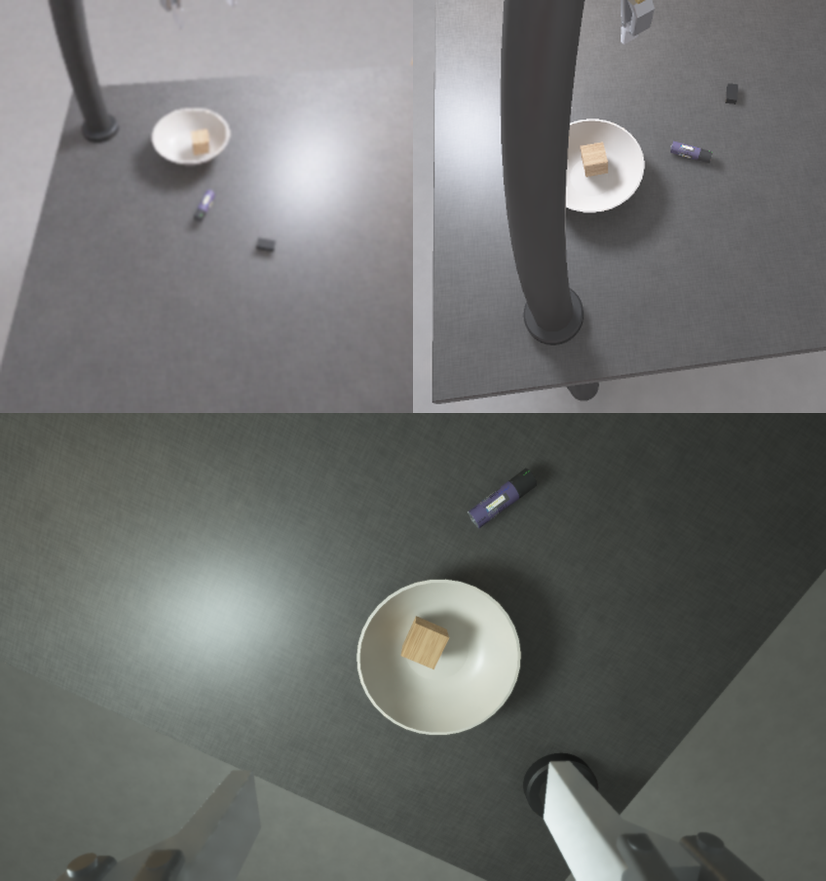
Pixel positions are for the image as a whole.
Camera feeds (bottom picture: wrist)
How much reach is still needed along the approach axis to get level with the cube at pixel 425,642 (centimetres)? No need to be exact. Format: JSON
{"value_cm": 29}
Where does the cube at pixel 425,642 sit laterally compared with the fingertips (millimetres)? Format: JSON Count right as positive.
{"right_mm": 26}
